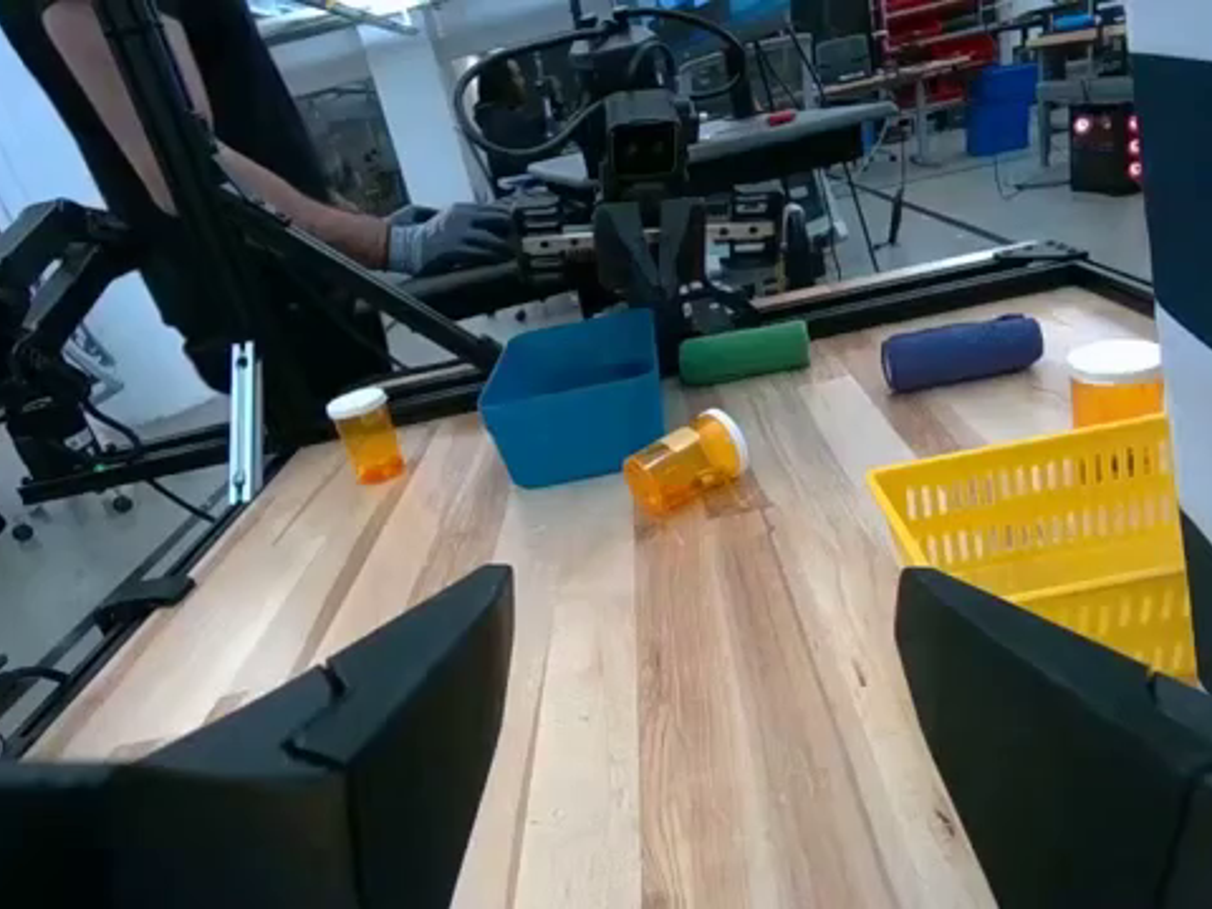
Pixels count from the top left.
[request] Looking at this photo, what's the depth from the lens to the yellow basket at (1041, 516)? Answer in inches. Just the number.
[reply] 14.7
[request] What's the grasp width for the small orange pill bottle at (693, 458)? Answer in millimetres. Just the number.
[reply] 42
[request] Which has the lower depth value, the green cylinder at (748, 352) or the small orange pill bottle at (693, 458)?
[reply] small orange pill bottle
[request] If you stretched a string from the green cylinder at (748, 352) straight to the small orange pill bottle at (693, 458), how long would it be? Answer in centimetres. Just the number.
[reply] 20.8
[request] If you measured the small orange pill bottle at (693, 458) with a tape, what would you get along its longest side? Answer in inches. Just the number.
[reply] 3.1
